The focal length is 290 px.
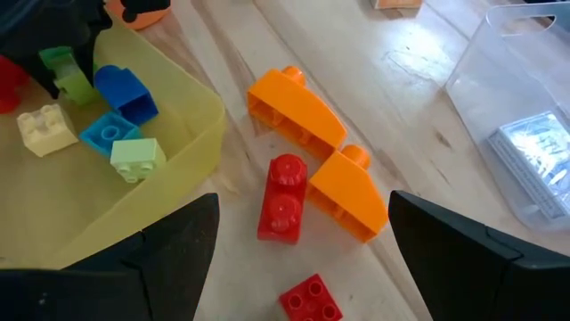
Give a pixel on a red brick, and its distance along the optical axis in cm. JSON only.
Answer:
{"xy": [285, 198], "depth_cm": 20.5}

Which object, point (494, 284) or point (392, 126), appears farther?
point (392, 126)

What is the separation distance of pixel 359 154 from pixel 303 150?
0.054 m

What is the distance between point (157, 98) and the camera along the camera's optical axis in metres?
0.284

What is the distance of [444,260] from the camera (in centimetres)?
7.7

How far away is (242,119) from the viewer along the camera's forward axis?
282 millimetres

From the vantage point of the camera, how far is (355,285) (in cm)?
21.5

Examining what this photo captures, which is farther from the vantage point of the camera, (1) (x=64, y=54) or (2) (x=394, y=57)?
(2) (x=394, y=57)

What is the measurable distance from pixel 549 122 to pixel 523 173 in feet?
0.208

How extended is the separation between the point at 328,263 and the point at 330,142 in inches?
3.74

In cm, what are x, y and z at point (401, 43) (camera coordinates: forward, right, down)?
(34.8, 14.2, -13.9)

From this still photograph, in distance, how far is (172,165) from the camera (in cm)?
19.4

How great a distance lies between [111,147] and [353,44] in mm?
277

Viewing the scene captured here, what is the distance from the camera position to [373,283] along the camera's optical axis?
21.7 cm

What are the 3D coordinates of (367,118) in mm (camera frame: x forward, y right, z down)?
(291, 84, -40)

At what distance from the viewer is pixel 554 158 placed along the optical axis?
0.824 ft

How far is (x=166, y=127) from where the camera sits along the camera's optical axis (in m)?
0.272
